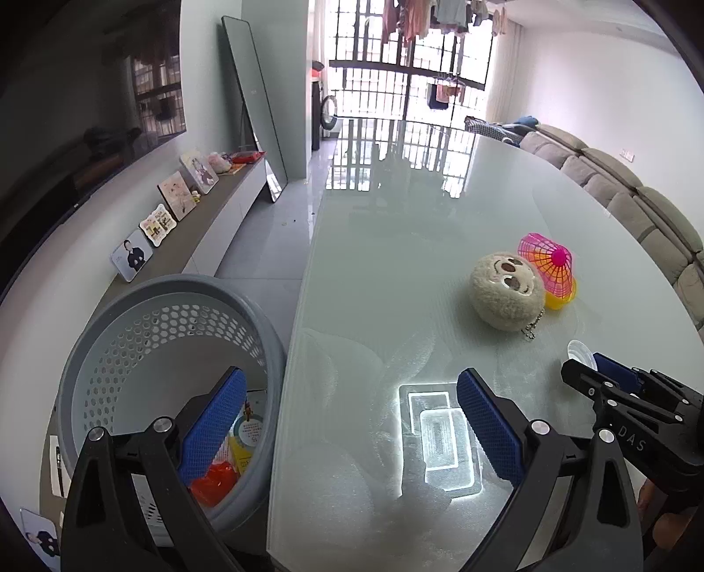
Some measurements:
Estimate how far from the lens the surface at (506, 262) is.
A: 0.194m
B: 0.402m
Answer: A
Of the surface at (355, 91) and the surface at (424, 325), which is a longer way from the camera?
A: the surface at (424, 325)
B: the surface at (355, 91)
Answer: B
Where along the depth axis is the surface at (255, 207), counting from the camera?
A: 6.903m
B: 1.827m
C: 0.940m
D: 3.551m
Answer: B
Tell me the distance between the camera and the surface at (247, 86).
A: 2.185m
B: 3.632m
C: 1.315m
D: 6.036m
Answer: C
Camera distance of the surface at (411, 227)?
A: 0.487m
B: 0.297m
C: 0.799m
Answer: B
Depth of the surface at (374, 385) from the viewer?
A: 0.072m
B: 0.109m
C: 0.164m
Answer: C
